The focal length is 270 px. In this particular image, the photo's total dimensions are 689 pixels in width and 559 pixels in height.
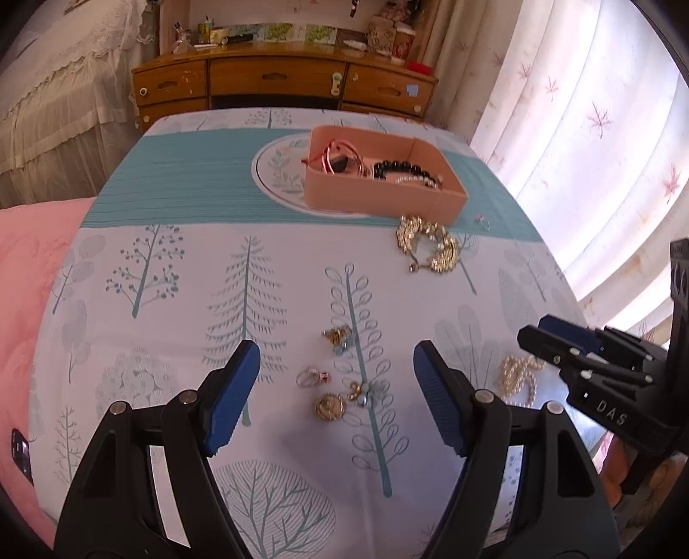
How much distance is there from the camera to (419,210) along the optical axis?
26.7 cm

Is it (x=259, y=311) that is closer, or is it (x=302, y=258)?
(x=259, y=311)

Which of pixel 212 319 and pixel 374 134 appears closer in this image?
pixel 212 319

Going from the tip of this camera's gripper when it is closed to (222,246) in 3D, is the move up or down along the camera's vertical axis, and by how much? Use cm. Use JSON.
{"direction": "up", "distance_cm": 5.6}

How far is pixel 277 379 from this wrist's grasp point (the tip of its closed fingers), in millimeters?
64

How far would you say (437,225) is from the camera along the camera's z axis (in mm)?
265

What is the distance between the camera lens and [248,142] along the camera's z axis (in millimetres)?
336

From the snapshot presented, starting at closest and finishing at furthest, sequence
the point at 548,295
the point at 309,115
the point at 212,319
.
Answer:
the point at 212,319 → the point at 548,295 → the point at 309,115

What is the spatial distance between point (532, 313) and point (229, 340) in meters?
0.299

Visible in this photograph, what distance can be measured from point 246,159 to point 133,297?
8.65 inches

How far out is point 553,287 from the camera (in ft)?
0.867

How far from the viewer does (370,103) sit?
0.821 m

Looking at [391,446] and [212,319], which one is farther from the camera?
[212,319]

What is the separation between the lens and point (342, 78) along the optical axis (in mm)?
740

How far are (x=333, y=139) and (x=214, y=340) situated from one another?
28.0 cm

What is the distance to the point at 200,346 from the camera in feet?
0.541

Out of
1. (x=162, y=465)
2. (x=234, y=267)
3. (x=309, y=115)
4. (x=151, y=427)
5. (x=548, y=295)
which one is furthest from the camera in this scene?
(x=309, y=115)

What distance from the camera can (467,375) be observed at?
183 mm

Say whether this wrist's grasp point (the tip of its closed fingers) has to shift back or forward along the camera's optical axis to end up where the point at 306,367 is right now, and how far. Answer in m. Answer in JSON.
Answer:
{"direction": "forward", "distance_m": 0.041}

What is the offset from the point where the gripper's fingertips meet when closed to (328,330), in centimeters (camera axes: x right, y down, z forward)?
(-0.7, 0.9, 5.9)

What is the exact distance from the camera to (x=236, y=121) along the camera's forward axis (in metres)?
0.376

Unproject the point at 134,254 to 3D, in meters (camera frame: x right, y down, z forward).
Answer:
(-0.193, -0.015, 0.197)

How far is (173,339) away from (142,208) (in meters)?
0.169

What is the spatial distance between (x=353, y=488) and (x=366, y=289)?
6.08 inches

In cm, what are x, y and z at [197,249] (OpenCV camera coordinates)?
(-12.5, -1.9, 21.4)

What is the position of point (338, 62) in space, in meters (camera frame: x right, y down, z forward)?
(0.002, -0.696, 0.690)

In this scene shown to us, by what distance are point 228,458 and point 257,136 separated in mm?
392
